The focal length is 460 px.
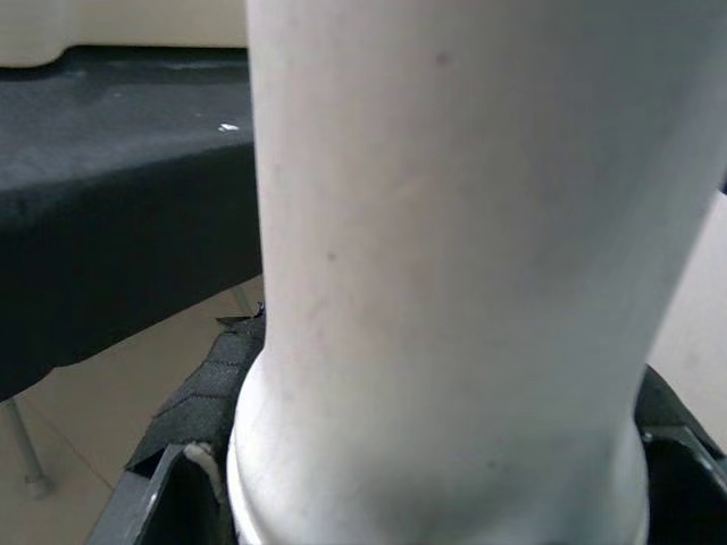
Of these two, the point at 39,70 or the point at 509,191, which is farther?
the point at 39,70

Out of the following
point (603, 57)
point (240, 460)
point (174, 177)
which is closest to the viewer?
point (603, 57)

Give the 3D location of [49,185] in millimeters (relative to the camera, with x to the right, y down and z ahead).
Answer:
(-130, -35, 189)

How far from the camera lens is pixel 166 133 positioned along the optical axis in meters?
0.235

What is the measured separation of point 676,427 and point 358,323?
0.156 ft

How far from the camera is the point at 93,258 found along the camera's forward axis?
0.213m

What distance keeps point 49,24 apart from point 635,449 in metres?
0.292

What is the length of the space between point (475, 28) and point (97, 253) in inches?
8.65

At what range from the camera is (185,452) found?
0.060 metres

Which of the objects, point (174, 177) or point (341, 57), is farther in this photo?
point (174, 177)

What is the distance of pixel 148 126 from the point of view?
0.234m

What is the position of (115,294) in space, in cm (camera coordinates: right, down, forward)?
(-12.8, 1.3, 23.5)

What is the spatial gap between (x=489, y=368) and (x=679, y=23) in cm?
3.7

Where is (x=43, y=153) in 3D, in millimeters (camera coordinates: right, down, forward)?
(-138, -50, 198)

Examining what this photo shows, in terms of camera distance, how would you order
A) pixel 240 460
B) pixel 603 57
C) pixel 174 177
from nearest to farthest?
pixel 603 57 < pixel 240 460 < pixel 174 177

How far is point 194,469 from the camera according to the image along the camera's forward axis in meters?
0.061

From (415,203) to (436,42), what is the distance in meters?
0.014

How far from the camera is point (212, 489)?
0.062m

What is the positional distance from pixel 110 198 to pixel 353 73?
200 mm

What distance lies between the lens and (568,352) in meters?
0.053

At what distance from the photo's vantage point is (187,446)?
6.1 cm

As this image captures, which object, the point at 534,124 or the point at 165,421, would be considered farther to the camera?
the point at 165,421

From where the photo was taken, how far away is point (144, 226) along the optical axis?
0.740 ft
